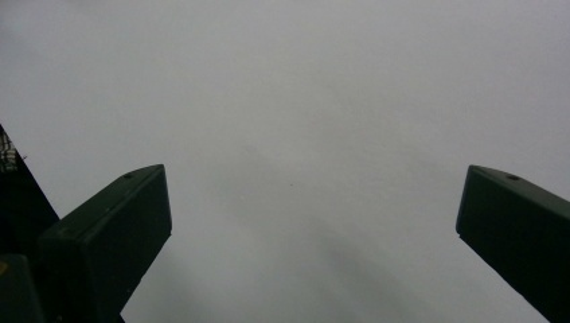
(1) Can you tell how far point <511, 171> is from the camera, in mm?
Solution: about 167 mm
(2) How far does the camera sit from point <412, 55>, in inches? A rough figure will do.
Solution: about 8 in
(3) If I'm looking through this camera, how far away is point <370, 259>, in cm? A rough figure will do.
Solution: about 15 cm
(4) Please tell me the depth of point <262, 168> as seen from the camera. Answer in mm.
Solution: about 185 mm
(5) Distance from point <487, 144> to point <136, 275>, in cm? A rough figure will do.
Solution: about 19 cm
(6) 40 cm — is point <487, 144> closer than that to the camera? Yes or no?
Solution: yes
